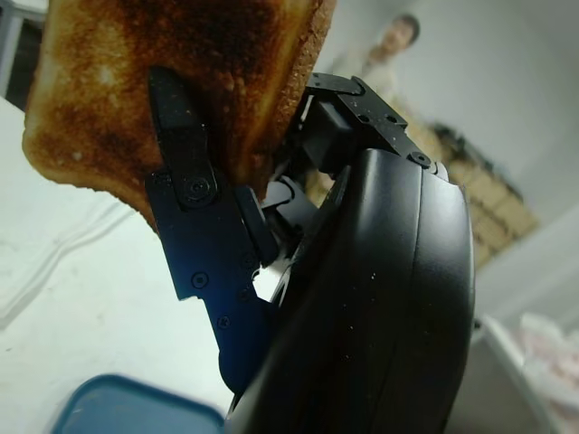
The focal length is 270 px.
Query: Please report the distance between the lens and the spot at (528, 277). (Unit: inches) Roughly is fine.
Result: 96
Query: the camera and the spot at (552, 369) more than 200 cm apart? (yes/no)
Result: no
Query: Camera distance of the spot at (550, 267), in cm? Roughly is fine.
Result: 238
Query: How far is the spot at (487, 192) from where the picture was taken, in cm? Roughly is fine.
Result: 239
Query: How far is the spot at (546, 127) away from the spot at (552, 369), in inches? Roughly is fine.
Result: 96
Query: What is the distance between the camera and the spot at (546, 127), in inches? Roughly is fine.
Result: 94
